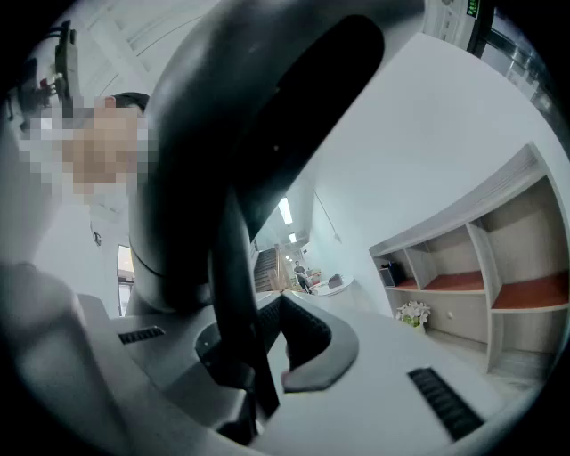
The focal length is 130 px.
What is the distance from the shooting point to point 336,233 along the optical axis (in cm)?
186.2

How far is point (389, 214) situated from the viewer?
70.6 cm

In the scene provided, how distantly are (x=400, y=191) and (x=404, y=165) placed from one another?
0.15 metres

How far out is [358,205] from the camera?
1.04 m

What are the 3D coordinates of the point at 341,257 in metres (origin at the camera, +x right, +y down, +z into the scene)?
(0.855, 0.492, 1.949)

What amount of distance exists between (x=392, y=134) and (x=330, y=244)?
2.01 meters

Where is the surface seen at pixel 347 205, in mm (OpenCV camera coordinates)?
(607, -203, 1243)

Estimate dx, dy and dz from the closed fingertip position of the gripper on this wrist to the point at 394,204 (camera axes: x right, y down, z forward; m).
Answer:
(0.624, -0.176, 0.534)

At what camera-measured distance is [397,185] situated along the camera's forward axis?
0.56 meters

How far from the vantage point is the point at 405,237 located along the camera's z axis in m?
0.56

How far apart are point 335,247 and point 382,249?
55.49 inches

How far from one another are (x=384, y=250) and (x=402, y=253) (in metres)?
0.12

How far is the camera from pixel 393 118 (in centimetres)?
40.0

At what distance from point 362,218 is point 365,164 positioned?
47.8 cm

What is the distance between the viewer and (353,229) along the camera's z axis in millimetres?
1301

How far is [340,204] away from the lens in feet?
4.58

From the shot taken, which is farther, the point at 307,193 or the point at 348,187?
the point at 307,193

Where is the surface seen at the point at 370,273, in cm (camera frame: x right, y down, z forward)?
(85.7, 49.0, 119.6)

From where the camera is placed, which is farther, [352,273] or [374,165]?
[352,273]

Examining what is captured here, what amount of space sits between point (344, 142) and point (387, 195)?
0.52m

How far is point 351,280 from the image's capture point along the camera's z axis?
1444 millimetres

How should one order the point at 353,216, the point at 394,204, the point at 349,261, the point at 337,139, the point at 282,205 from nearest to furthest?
the point at 394,204 → the point at 337,139 → the point at 353,216 → the point at 349,261 → the point at 282,205

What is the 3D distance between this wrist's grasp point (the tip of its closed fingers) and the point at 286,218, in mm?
2861

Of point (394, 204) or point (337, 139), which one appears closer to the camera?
point (394, 204)

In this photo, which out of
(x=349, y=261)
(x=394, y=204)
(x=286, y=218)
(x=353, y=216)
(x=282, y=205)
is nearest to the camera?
(x=394, y=204)

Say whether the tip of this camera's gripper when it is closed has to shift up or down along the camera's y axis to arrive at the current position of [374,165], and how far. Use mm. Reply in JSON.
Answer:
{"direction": "up", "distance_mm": 417}
